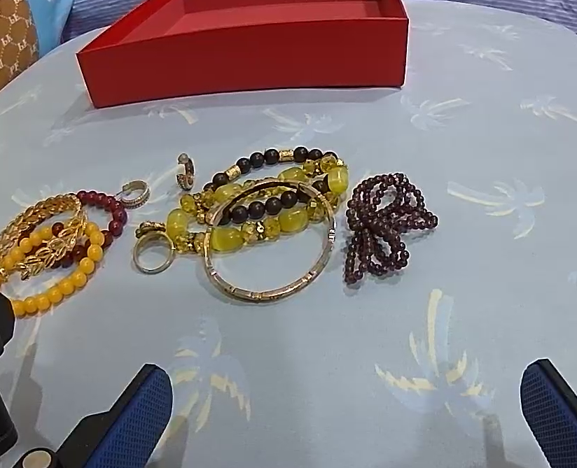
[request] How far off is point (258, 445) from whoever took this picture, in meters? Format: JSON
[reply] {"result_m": 0.129}
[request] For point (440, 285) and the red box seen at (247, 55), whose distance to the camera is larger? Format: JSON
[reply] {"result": "red box seen at (247, 55)"}
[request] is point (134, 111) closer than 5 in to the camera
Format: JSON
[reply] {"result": false}
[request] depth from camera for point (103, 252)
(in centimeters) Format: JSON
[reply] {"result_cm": 20.1}
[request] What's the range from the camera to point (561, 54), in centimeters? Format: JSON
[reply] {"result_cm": 32.9}
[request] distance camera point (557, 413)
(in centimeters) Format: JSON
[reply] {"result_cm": 8.1}
